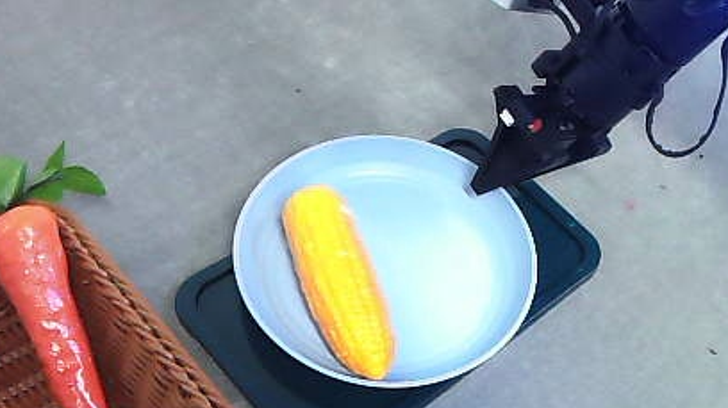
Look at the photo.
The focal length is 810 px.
Q1. With col = 1 - int(2 * x / width), which index would the carrot get, column 1 or column 0?
A1. Column 1

Q2. Sweeping your eyes across from the right edge, would the carrot be seen after or before the midpoint?
A2. After

